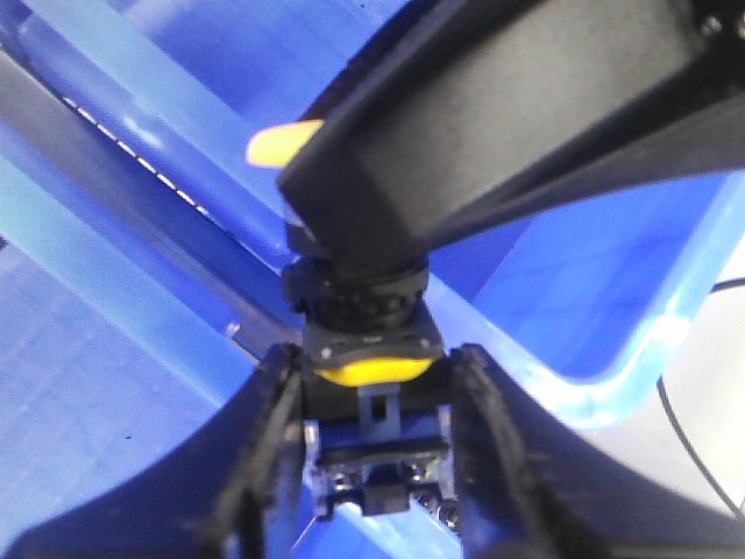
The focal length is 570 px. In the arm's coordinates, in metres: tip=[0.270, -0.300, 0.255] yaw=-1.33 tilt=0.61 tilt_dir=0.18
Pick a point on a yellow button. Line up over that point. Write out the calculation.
Yellow button: at (373, 370)
Spot straight below the gripper: (371, 419)
Error right in the image ≈ -0.001 m
Error up in the image ≈ 0.009 m
Image right, in the arm's axes = (cos(yaw), sin(yaw)) = (cos(-1.33), sin(-1.33)) = (0.238, -0.971)
Image up, in the arm's axes = (-sin(yaw), cos(yaw)) = (0.971, 0.238)
Move = error right · image right + error up · image up = -0.001 · (0.238, -0.971) + 0.009 · (0.971, 0.238) = (0.009, 0.003) m
Target = tip + move = (0.270, -0.300) + (0.009, 0.003) = (0.279, -0.297) m
Length of the move = √(0.009² + 0.003²) = 0.009 m
Lined up to begin with (within 0.02 m)? 0.009 < 0.02, so yes
